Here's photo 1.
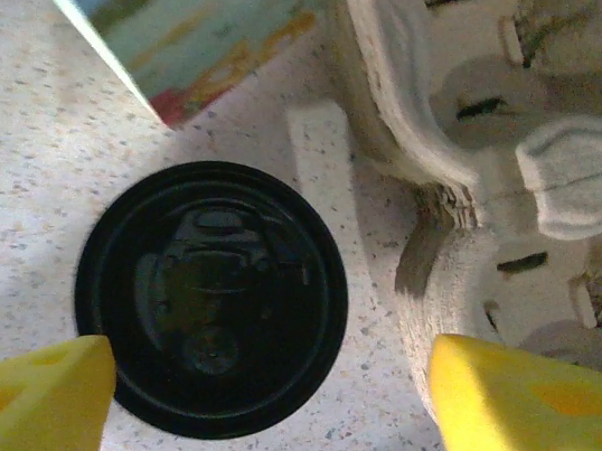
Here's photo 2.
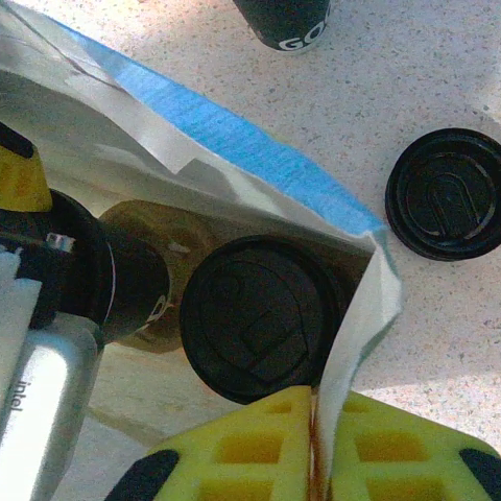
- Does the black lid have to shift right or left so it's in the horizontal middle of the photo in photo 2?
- Left
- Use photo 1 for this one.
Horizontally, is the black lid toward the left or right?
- Left
